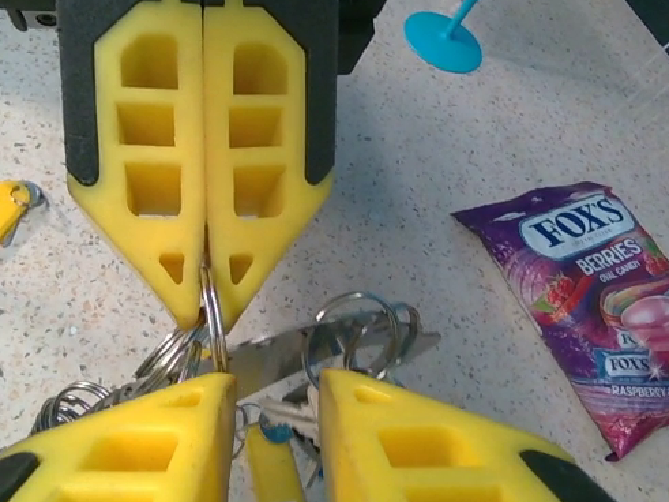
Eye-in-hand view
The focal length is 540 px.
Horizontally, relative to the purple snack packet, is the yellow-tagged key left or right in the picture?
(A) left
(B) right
A
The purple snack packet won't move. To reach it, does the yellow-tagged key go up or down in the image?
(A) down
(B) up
B
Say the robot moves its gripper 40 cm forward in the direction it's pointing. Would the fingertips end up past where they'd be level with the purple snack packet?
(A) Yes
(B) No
A
